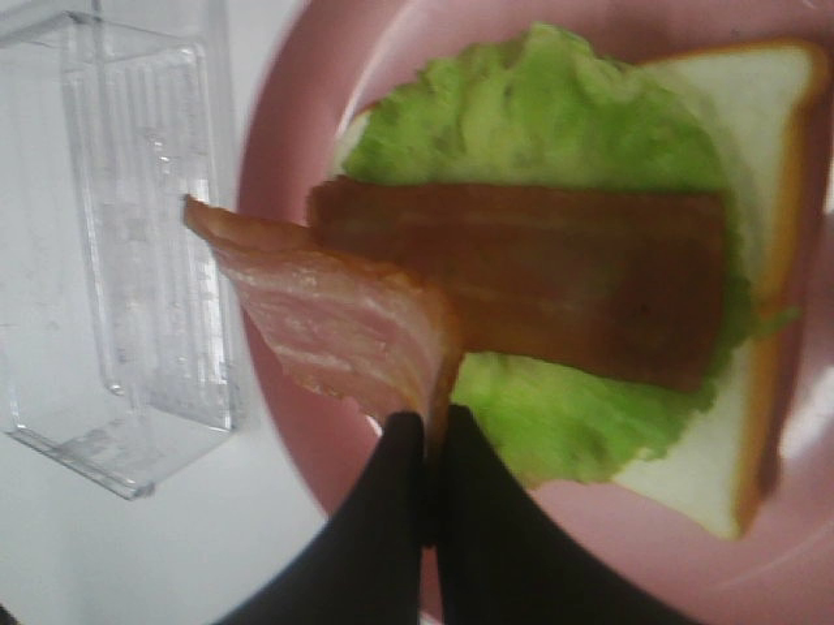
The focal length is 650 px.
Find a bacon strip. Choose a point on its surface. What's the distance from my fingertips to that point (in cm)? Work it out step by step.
Where the fingertips would meet: pixel (444, 509), depth ≈ 11.6 cm
Bacon strip: pixel (601, 283), depth ≈ 14.3 cm
Ahead = object depth - fingertip depth = 14.3 - 11.6 = 2.7 cm
Right of the fingertips ≈ 3.5 cm
Down from the fingertips ≈ -4.0 cm
Distance = √(ahead² + right² + down²) = √(2.7² + 3.5² + (-4.0)²) = 6.0 cm
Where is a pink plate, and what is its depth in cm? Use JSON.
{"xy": [352, 48], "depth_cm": 19.7}
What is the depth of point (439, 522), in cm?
10.6
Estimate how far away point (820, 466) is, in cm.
14.9
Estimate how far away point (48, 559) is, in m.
0.47
